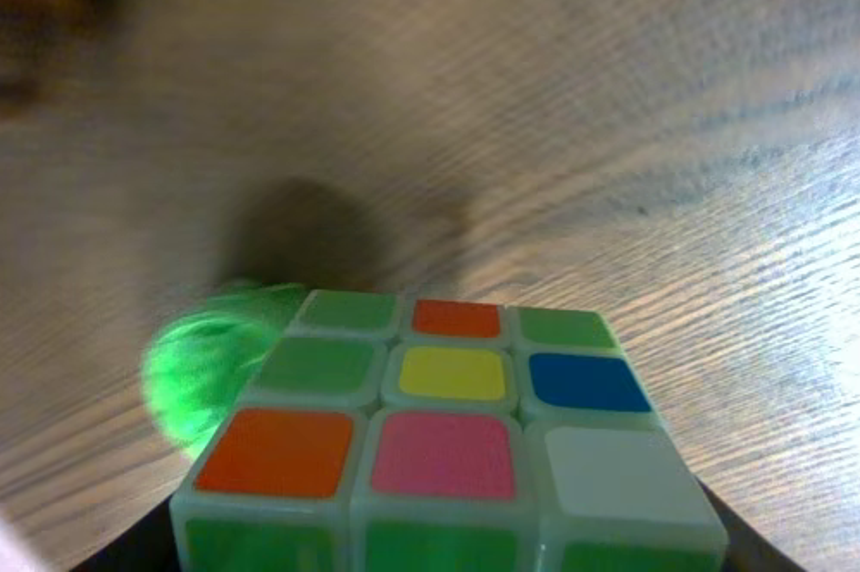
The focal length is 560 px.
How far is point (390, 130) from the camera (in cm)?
14.0
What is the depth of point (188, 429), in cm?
15.2
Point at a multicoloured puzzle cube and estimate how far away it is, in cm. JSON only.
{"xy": [371, 469], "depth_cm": 6.2}
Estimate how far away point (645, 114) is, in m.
0.127
